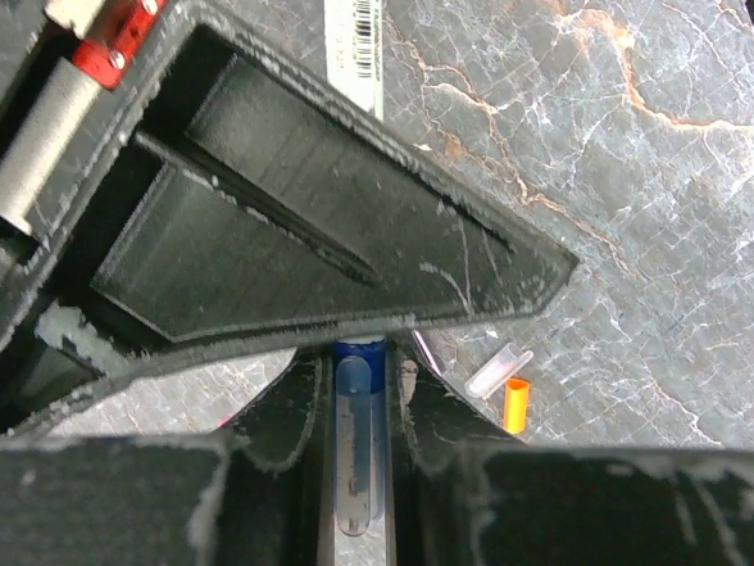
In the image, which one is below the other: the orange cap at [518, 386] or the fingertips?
the orange cap at [518, 386]
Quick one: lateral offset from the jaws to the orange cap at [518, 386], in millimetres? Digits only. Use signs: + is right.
86
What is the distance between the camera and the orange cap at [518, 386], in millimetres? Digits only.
311
